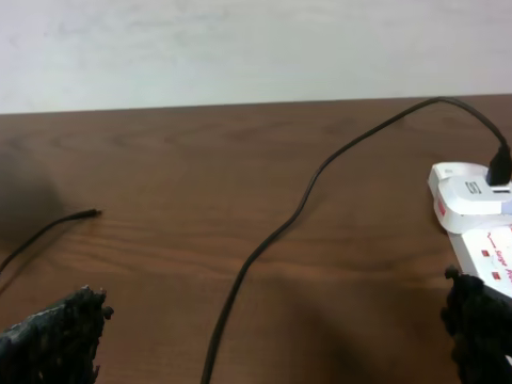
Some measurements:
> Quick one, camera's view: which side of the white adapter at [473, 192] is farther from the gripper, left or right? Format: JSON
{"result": "right"}
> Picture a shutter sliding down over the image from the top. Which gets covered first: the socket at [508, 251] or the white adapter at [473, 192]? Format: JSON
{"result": "the white adapter"}
